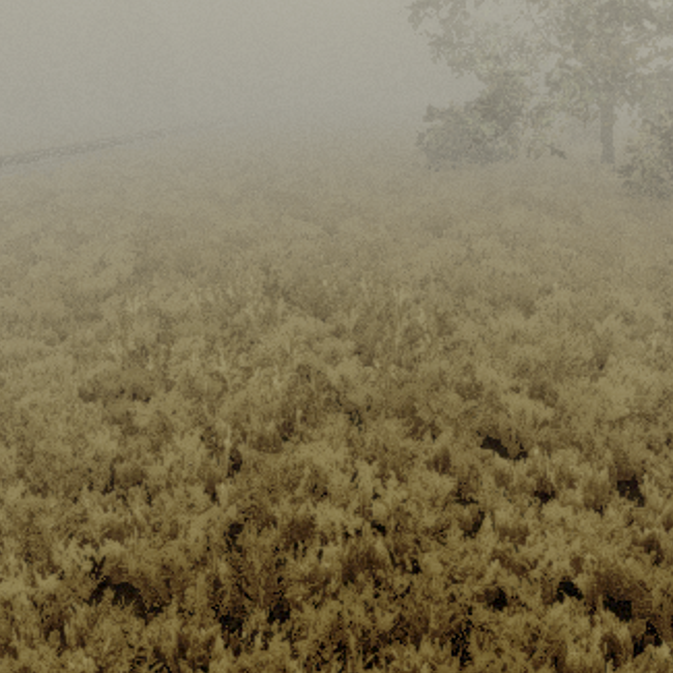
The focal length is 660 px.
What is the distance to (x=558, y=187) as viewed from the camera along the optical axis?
66.2 ft

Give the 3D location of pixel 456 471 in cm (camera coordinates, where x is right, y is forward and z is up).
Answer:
(111, 618, -119)

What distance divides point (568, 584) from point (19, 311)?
27.8 feet

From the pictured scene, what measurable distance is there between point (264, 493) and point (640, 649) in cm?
306

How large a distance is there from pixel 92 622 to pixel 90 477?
199 centimetres

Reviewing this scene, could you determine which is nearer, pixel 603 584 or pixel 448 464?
pixel 603 584

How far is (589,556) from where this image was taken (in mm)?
4967

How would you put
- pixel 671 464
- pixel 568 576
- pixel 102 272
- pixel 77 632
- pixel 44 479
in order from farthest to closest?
pixel 102 272, pixel 44 479, pixel 671 464, pixel 568 576, pixel 77 632

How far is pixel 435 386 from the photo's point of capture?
7968mm

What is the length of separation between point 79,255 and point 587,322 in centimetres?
1038

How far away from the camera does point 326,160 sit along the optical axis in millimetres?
27841

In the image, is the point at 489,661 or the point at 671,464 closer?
the point at 489,661

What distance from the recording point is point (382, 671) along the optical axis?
4385 millimetres

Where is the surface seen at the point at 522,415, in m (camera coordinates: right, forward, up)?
(1.95, 6.94, -0.78)

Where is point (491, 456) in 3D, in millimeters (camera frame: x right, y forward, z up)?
(1557, 6700, -1157)

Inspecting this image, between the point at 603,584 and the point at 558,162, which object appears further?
the point at 558,162

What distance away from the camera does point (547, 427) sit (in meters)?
6.81

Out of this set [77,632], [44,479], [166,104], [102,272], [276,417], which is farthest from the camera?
[166,104]

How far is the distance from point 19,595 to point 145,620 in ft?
2.99

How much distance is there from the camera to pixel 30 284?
39.9ft

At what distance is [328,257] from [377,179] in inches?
440

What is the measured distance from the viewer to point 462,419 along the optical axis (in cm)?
687

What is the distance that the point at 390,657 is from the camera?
15.2 feet
